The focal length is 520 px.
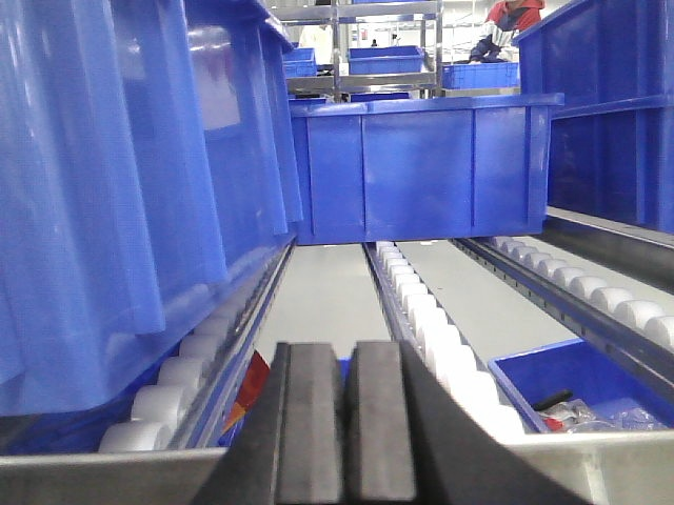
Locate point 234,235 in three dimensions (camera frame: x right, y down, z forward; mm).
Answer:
(-66, 0, 339)

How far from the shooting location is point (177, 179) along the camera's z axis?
24.6cm

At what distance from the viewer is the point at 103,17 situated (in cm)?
18.1

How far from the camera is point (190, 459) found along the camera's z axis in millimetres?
176

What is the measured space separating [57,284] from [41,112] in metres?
0.059

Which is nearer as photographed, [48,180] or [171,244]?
[48,180]

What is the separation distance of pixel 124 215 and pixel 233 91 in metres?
0.181

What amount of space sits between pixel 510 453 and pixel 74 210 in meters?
0.170

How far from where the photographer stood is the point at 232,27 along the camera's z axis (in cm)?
35.9

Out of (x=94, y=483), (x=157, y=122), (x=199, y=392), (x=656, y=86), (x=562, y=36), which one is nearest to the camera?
(x=94, y=483)

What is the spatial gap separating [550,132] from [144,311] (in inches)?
23.50

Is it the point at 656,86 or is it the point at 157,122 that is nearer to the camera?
the point at 157,122

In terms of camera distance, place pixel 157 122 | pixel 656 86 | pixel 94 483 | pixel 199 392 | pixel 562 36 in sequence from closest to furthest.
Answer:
pixel 94 483 < pixel 157 122 < pixel 199 392 < pixel 656 86 < pixel 562 36

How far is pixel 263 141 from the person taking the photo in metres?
0.406

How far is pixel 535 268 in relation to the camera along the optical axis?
565 millimetres

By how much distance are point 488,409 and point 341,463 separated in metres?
0.215

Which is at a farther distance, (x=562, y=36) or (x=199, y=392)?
(x=562, y=36)

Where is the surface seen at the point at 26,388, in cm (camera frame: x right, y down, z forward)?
(-11.3, 5.7, 19.3)

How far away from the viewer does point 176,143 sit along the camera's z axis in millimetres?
241

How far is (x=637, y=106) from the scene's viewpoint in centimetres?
59.9

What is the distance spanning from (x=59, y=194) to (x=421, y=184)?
51.6 centimetres

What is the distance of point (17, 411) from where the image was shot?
19.5 centimetres

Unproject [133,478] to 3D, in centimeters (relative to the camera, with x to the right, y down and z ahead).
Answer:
(-6.7, 8.1, 17.5)
